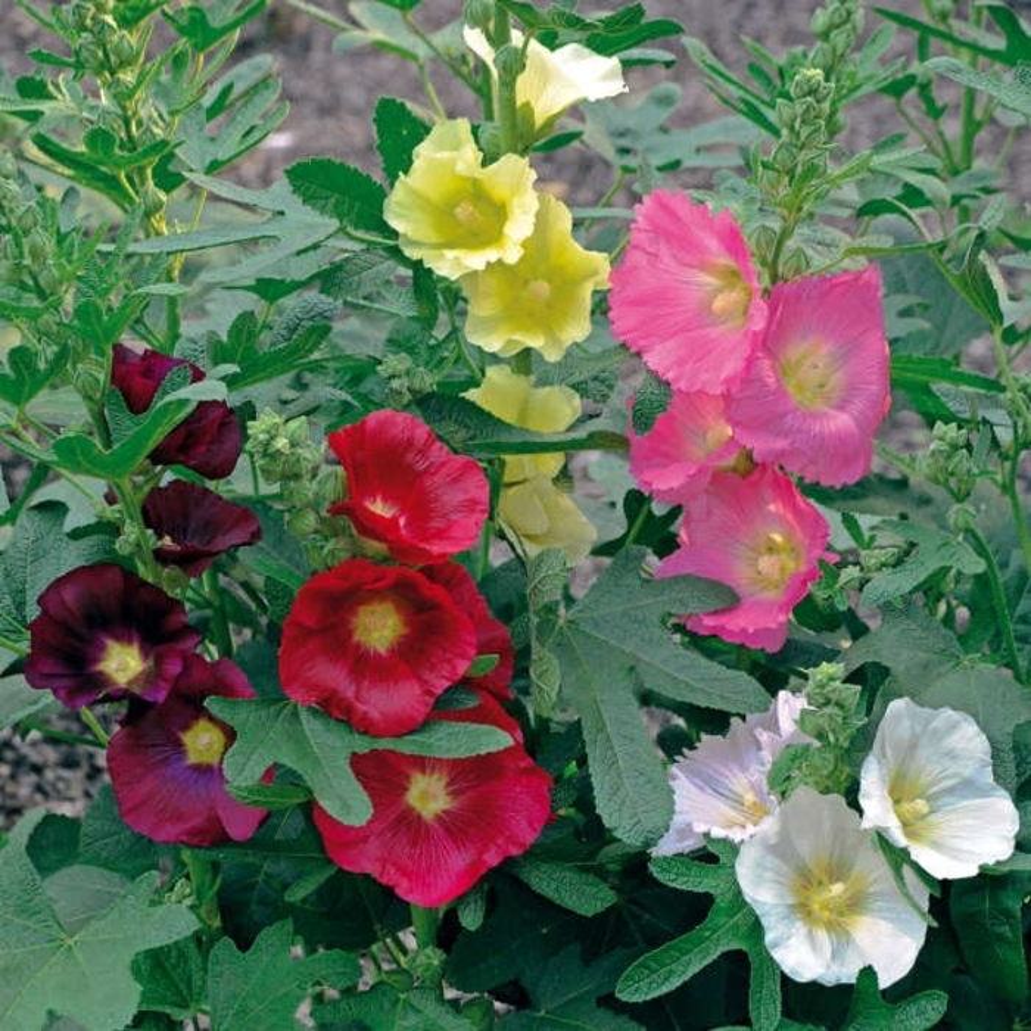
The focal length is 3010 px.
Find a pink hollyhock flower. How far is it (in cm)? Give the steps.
Location: (442, 815)
Edges: (333, 859), (542, 771)
Size in pixels = sqrt((542 - 333)^2 + (859 - 771)^2) = 227 px
True size ≈ 10.1 cm
Depth = focal length * true size / size in pixels = 3010 * 10.1 / 227 = 133.9 cm
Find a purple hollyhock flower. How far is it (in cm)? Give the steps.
Location: (183, 762)
Edges: (174, 844), (193, 656)
Size in pixels = sqrt((193 - 174)^2 + (844 - 656)^2) = 189 px
True size ≈ 8.5 cm
Depth = focal length * true size / size in pixels = 3010 * 8.5 / 189 = 135.4 cm
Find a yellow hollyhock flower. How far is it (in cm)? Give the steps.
Location: (536, 290)
Edges: (489, 351), (576, 242)
Size in pixels = sqrt((576 - 489)^2 + (351 - 242)^2) = 139 px
True size ≈ 6.3 cm
Depth = focal length * true size / size in pixels = 3010 * 6.3 / 139 = 136.4 cm
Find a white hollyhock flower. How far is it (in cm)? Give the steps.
Location: (828, 894)
Edges: (769, 819), (897, 980)
Size in pixels = sqrt((897 - 769)^2 + (980 - 819)^2) = 206 px
True size ≈ 9.0 cm
Depth = focal length * true size / size in pixels = 3010 * 9.0 / 206 = 131.5 cm
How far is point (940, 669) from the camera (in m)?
1.37
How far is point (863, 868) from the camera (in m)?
1.33
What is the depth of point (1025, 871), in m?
1.34
